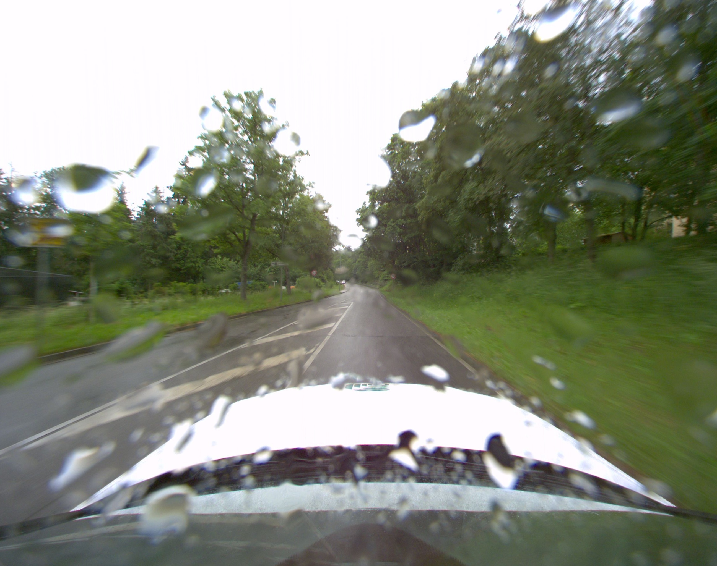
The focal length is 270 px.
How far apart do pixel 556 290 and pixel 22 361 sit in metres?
12.8

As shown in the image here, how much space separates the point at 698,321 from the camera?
4484 millimetres

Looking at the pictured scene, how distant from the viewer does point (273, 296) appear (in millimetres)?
25342

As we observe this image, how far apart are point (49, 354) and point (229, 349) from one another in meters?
3.44

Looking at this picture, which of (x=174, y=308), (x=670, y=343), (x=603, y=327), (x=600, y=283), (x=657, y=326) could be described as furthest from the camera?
(x=174, y=308)

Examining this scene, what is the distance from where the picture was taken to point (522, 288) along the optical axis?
32.8ft

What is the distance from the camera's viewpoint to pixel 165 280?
48.1 metres

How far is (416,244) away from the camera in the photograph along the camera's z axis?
45.5 metres

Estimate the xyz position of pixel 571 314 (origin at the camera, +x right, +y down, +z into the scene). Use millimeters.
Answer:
(5216, 829, 6746)

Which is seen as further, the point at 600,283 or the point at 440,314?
the point at 440,314

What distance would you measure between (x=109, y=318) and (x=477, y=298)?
595 inches

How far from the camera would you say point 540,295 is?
8797 millimetres

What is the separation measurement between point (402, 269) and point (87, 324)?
143ft

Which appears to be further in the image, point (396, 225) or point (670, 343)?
point (396, 225)

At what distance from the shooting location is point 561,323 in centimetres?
657

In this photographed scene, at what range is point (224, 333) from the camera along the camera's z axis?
8300mm

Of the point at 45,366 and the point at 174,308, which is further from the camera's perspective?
the point at 174,308

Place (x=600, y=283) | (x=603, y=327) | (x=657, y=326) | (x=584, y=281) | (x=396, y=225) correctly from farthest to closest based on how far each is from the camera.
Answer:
(x=396, y=225) > (x=584, y=281) > (x=600, y=283) > (x=603, y=327) > (x=657, y=326)

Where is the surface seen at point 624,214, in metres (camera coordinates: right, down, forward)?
(22.20, -5.59, 22.80)

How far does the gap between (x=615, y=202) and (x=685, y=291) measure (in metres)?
23.4

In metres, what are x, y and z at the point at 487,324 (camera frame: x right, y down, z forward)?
(3.94, 1.35, 8.52)

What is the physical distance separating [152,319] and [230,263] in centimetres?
4783

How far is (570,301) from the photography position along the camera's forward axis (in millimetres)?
7521
